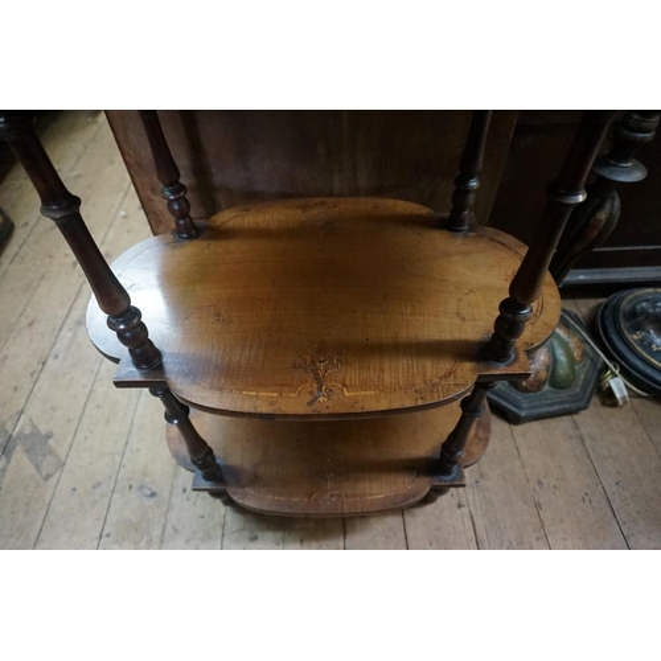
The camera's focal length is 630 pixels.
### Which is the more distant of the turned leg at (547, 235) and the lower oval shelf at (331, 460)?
The more distant is the lower oval shelf.

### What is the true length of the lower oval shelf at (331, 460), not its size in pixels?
491 mm, roughly.

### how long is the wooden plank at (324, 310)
About 626 mm, I think.

